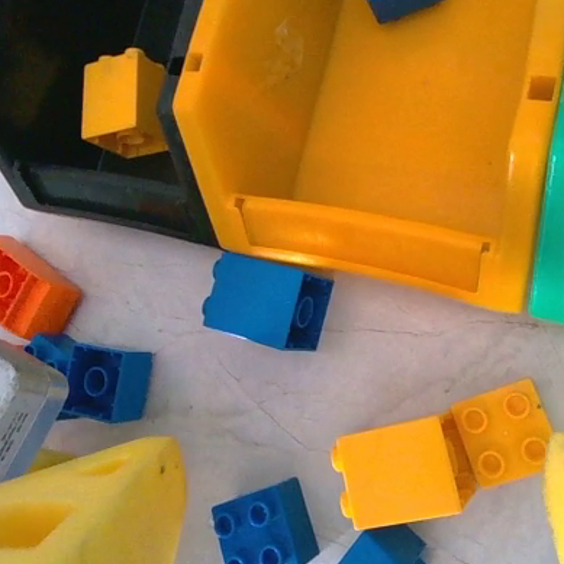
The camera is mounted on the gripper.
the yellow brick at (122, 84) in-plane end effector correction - Left 110 mm / up 25 mm
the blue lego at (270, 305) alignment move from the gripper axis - Left 34 mm / down 44 mm
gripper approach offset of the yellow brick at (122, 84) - 203 mm
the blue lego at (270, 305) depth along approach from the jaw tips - 121 mm
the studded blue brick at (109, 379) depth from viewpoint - 253 mm
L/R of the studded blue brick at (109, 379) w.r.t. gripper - Left
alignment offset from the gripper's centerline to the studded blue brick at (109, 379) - Left 111 mm / down 91 mm
